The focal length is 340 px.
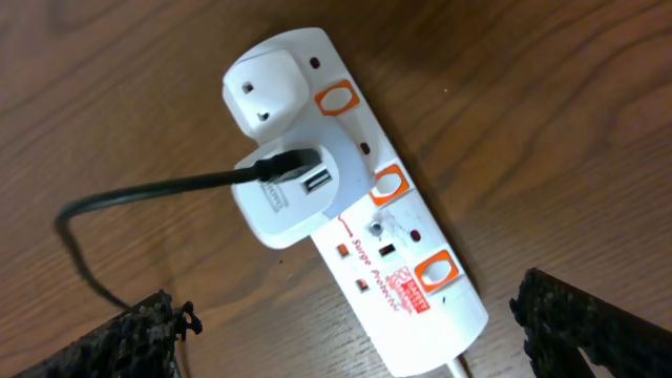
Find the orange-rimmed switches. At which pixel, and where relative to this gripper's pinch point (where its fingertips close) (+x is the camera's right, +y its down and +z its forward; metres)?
(386, 186), offset (0.030, -0.035, 0.095)

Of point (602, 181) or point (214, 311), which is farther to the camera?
point (214, 311)

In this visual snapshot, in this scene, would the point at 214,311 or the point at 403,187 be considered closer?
the point at 403,187

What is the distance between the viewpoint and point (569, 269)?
19.5 cm

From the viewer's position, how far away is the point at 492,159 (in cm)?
19.9

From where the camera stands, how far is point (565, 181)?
193 millimetres

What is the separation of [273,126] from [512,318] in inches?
7.15

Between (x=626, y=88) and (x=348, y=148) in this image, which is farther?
(x=626, y=88)

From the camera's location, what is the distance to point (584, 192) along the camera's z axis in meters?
0.19

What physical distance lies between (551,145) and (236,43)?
0.21 meters

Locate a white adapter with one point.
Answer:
[282, 200]

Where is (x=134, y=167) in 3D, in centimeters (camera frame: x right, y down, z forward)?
(-14.9, -1.5, 25.4)

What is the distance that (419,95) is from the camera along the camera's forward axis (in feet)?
0.67

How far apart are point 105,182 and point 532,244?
0.30 metres

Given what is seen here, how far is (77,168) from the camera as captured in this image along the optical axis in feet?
0.87

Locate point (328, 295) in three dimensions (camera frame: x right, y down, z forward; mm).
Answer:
(-3, 73, 230)

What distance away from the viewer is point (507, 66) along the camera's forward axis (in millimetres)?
193

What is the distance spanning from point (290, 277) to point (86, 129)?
0.640 ft

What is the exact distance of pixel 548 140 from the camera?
0.637 feet
